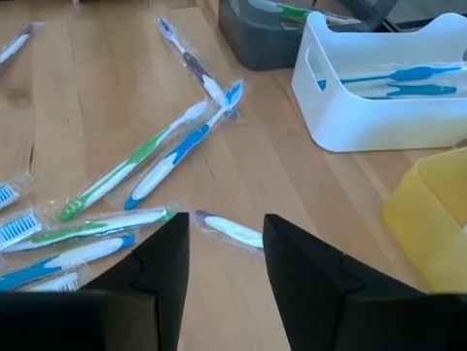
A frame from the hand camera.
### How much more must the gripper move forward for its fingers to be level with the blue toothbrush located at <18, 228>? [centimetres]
11.7

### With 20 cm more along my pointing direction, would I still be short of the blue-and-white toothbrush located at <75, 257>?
No.

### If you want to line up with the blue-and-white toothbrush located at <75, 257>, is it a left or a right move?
left

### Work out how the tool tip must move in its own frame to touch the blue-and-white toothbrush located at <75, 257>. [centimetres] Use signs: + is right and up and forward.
(-10.8, -9.2, 11.1)

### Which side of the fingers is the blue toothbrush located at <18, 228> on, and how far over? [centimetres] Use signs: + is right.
-15.1

